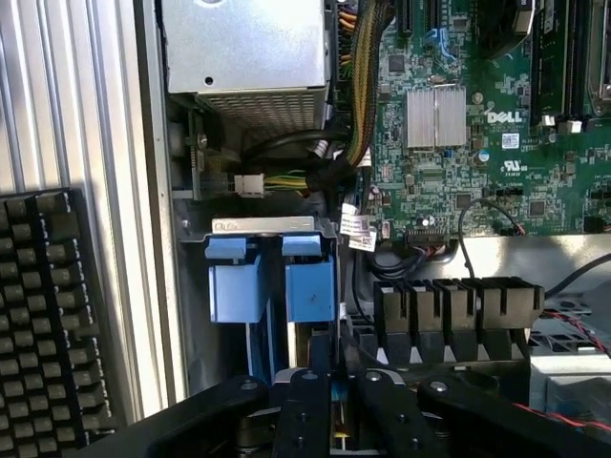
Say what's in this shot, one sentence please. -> A gripper reaches into an open computer chassis with a green circuit board, cables, a metal box and blue plastic parts, with a keyboard off to the left.
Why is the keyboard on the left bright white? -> It isn't, it's black.
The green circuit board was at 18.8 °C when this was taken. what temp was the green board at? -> 18.8 °C
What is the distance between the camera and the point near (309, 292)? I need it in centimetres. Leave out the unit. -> 16.8
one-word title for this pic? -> Hardware
